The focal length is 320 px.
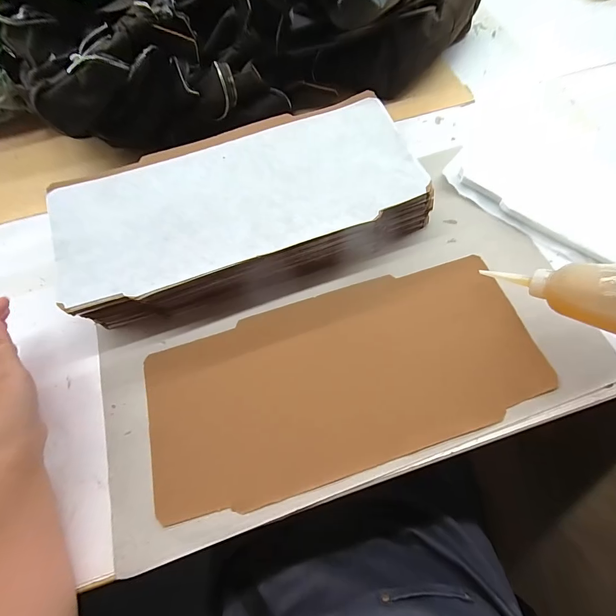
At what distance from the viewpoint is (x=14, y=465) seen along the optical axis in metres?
0.274

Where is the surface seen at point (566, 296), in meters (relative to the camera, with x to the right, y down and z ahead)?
(0.247, -0.011, 0.310)

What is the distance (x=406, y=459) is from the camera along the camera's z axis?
328mm

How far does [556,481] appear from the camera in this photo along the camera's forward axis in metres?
0.601

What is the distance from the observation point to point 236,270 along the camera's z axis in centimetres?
36.8

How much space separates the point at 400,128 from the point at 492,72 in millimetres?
201

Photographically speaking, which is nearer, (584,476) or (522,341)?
(522,341)

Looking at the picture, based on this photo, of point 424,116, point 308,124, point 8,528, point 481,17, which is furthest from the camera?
point 481,17

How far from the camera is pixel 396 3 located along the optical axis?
44.1cm

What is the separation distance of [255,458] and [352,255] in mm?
272

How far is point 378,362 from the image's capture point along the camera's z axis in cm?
41.6

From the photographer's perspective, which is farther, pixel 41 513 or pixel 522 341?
pixel 522 341

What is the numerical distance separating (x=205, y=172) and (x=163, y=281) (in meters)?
0.149

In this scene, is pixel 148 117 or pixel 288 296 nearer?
pixel 288 296

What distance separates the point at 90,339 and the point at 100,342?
1.4 centimetres

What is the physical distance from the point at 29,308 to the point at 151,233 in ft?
0.619

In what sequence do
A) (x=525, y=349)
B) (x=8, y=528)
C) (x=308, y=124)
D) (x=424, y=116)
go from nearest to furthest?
(x=8, y=528) → (x=525, y=349) → (x=308, y=124) → (x=424, y=116)

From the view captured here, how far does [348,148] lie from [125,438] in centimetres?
41.9

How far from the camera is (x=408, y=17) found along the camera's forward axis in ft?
1.495

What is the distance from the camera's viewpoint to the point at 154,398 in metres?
0.358

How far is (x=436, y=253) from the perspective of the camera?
1.372 ft

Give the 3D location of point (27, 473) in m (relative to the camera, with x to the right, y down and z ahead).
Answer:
(-0.244, 0.144, 0.283)

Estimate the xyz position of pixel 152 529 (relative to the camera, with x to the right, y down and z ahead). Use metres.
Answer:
(-0.146, 0.208, 0.306)
